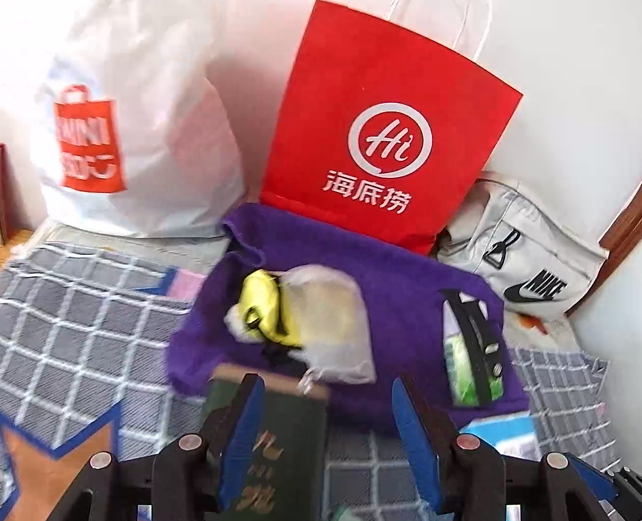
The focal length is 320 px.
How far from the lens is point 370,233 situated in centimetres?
37.5

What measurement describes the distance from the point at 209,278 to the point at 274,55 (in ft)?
0.93

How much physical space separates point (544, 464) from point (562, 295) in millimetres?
487

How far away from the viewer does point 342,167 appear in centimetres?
32.1

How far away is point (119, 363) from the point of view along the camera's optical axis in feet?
0.69

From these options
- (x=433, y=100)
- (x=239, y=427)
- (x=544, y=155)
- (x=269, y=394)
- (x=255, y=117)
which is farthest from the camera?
(x=544, y=155)

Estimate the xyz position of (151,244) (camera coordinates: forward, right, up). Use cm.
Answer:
(30.4, -18.1, 2.2)

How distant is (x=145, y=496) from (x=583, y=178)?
2.277 feet

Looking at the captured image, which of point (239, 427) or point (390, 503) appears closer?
point (239, 427)

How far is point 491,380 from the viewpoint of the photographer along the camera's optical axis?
10.46 inches

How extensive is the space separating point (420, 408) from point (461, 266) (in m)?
0.36

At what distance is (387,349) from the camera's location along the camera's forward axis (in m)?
0.30

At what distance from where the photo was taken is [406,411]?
0.302 ft

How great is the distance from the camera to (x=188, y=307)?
0.27m

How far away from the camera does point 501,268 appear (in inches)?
15.21

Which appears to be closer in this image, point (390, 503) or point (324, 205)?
point (390, 503)

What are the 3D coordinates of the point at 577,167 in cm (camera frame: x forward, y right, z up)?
(41.5, 46.1, 19.0)

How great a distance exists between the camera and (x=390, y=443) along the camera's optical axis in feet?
0.76

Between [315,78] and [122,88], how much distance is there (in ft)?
0.55

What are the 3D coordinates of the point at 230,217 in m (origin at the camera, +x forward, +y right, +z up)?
(0.309, -0.091, 0.045)

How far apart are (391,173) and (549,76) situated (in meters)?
0.33

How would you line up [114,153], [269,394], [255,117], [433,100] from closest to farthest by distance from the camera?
[269,394], [114,153], [433,100], [255,117]
